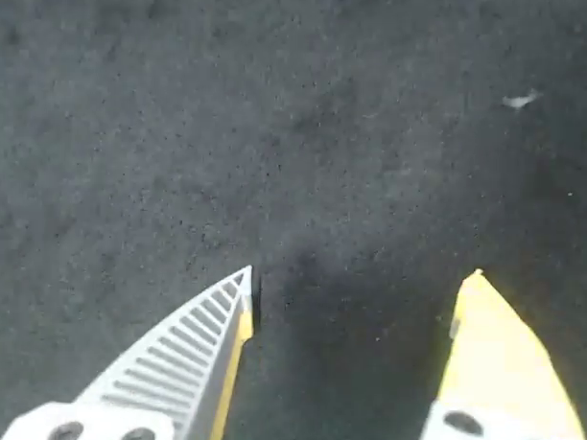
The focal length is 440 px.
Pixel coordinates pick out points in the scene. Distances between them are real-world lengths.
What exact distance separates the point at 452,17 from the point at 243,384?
13.3 cm

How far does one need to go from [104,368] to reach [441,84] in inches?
5.63

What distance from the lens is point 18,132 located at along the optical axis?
134 millimetres

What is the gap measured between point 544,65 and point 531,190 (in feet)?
0.122

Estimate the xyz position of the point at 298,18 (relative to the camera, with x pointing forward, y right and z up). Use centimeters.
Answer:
(12.9, 0.2, 6.0)

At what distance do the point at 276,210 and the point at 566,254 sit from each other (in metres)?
0.093

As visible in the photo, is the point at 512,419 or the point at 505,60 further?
the point at 505,60

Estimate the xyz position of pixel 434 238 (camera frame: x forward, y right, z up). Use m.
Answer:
(0.140, 0.044, -0.006)

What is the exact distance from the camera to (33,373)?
5.81 inches

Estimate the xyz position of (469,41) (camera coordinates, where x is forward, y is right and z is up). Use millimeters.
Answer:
(131, 52, 53)

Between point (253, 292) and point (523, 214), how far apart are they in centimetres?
8.8

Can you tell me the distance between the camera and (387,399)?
14.9 centimetres

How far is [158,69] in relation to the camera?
132 millimetres

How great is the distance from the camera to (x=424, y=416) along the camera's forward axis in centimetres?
15.0

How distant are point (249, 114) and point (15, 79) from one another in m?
0.073

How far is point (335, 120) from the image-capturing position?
134 millimetres

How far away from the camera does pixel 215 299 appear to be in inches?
4.45

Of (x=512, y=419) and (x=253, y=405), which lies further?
(x=253, y=405)

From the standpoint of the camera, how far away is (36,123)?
5.27 inches

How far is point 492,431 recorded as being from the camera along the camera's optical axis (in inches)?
2.59

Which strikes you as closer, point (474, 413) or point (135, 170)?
point (474, 413)
